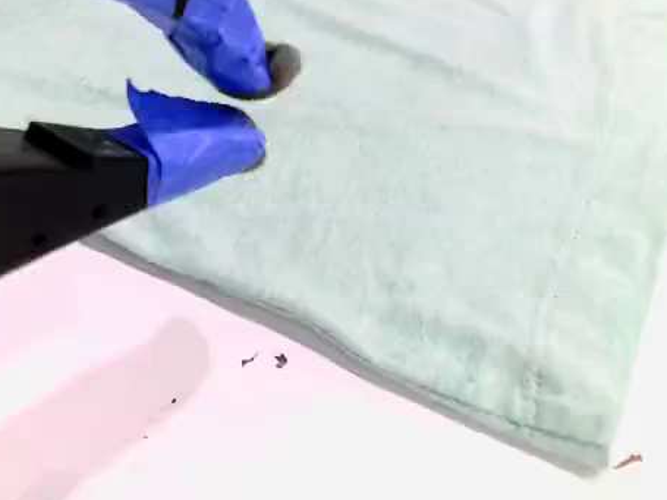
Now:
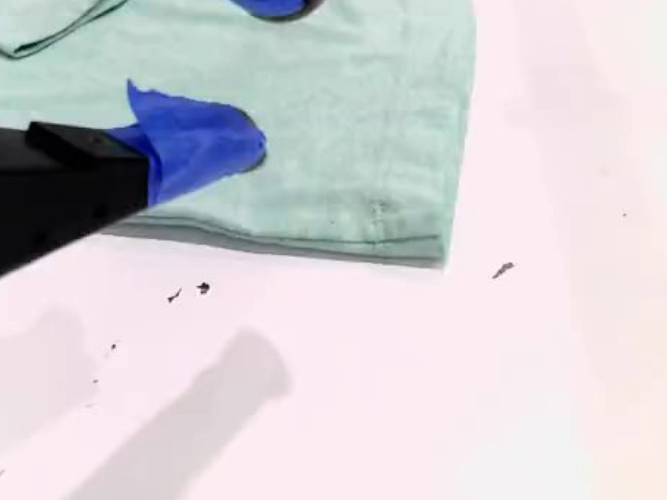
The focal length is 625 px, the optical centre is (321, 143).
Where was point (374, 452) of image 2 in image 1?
out of view
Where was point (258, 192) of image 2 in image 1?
[386, 300]
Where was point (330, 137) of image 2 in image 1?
[483, 242]
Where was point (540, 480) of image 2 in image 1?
out of view
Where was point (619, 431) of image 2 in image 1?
out of view
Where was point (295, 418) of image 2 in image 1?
out of view
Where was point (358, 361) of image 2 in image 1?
out of view
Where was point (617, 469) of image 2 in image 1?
out of view
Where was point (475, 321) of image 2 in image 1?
out of view
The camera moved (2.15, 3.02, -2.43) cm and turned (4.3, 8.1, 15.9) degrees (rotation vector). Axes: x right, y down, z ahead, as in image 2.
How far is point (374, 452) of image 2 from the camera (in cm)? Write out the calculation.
Same point in image 1: out of view, so can't triangulate
Depth ≈ 10.9 cm
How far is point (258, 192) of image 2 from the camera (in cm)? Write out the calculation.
Same point in image 1: (386, 300)
Lens distortion: too large to triangulate
Depth ≈ 15.8 cm
